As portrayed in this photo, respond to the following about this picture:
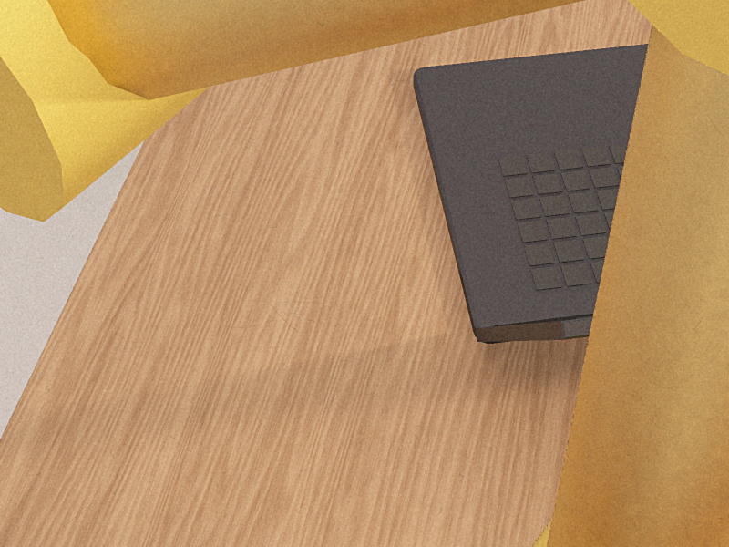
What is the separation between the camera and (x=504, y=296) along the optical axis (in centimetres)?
73.8

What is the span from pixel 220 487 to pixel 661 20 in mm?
515

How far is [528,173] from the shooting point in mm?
800

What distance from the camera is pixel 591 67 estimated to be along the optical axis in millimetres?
862

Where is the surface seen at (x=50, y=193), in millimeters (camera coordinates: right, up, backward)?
(-96, 24, -370)

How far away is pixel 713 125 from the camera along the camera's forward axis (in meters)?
0.23

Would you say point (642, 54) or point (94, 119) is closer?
point (94, 119)

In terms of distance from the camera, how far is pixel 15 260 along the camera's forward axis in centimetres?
157.5

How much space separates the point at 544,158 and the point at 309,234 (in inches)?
6.53

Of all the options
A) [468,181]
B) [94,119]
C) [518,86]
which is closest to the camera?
[94,119]

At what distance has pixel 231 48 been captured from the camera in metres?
0.31

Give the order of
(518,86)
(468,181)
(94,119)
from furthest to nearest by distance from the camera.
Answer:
(518,86)
(468,181)
(94,119)

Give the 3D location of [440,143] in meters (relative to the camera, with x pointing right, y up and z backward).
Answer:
(0.051, 0.088, -0.817)

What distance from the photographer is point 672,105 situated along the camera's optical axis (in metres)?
0.24

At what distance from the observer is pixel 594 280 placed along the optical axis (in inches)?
29.36

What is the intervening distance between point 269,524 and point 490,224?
24.2 cm

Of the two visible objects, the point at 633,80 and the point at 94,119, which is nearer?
the point at 94,119

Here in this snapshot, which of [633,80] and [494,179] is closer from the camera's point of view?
[494,179]

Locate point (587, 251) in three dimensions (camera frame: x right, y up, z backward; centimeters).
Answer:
(14.0, 1.4, -75.9)

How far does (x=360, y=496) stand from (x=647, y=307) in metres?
0.41

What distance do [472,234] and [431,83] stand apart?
140mm

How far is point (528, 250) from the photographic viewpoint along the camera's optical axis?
75.9 cm

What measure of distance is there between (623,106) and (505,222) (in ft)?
0.45
